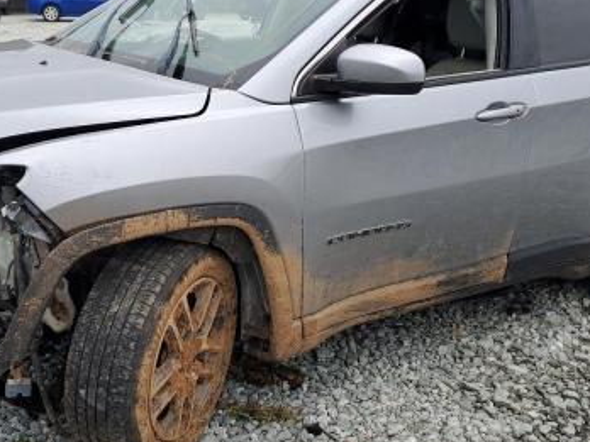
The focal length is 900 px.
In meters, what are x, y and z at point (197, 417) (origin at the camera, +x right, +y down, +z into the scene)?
(-0.35, 0.70, 3.18)

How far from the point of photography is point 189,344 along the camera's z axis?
3.03m

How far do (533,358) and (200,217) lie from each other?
2.21 m

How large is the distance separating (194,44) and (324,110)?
2.02 feet

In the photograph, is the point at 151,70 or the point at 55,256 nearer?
the point at 55,256

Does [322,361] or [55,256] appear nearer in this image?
[55,256]

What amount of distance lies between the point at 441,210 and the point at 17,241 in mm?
1749

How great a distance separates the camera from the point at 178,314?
116 inches

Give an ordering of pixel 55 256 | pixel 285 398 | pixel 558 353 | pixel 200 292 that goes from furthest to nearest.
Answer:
1. pixel 558 353
2. pixel 285 398
3. pixel 200 292
4. pixel 55 256

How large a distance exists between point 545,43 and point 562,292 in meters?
1.69

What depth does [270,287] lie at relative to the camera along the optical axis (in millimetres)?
3168

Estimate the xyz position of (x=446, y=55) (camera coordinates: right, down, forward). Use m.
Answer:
(0.69, -0.76, 4.13)

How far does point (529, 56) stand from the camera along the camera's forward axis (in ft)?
13.3

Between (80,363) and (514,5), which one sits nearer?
(80,363)

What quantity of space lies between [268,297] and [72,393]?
0.78 m

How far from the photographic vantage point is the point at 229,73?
10.5 ft

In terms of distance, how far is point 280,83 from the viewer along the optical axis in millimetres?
3144

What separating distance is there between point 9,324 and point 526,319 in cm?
297

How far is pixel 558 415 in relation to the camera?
12.8 ft

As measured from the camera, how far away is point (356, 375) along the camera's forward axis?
3981 mm

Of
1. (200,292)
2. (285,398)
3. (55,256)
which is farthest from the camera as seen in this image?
(285,398)

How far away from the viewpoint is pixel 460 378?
410cm

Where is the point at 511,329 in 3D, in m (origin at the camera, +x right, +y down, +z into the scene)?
(1.10, 0.56, 4.68)
